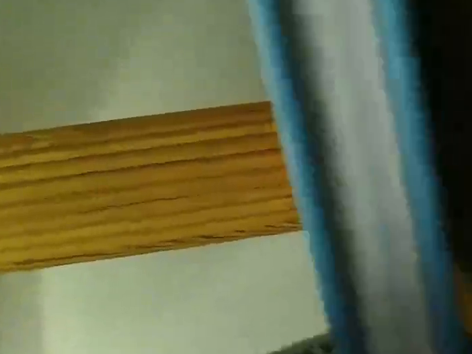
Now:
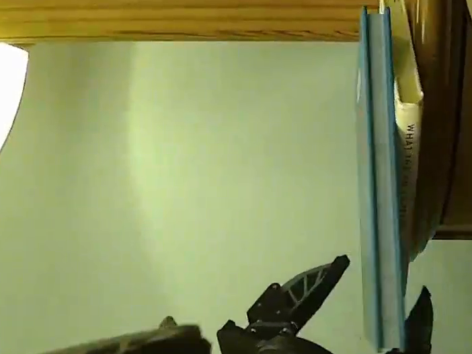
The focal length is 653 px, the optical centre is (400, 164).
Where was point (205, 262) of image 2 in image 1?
out of view
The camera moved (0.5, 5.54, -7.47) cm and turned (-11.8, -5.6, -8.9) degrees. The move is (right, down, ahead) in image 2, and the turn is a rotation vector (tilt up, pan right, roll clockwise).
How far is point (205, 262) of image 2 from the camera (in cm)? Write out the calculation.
In image 1: out of view, so can't triangulate
Depth: about 93.9 cm
